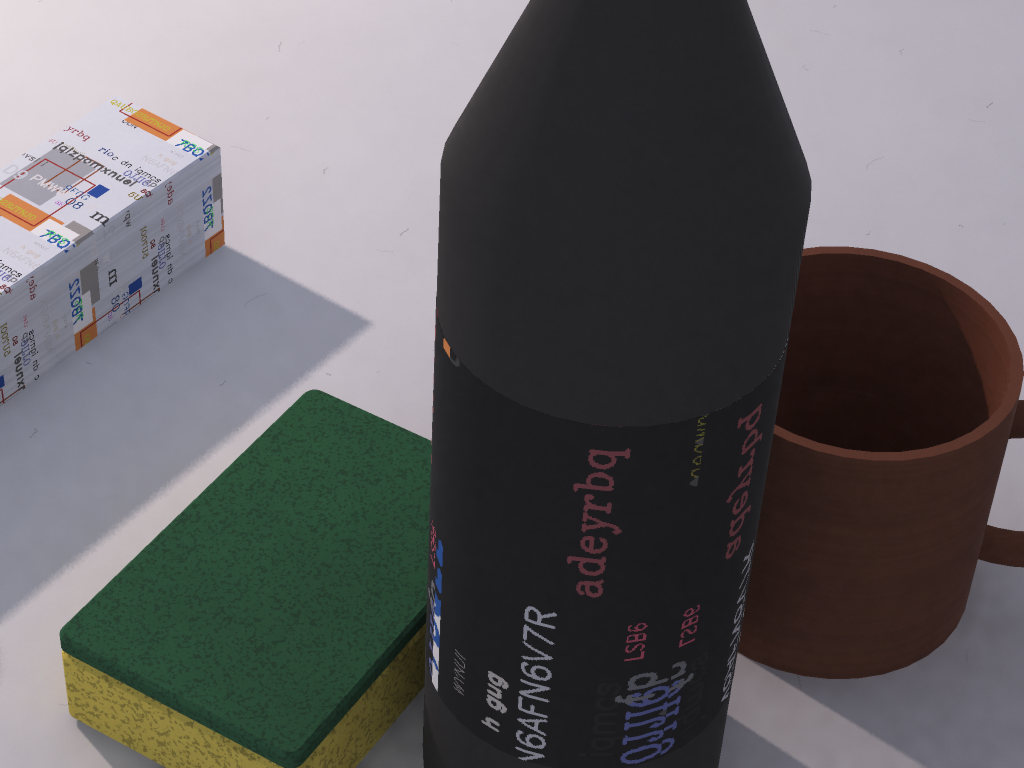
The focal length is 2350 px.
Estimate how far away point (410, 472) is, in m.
0.634
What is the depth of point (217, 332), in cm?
72.2
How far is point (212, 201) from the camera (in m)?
0.736
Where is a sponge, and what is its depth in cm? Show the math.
Position in the image: (270, 604)
Endpoints: (184, 509), (391, 723)
Span in pixels = √((391 - 184)² + (723 - 509)²) = 298 px
Real span ≈ 7.9 cm
Depth = focal length × real span / span in pixels = 2350 × 7.9 / 298 = 62.3 cm
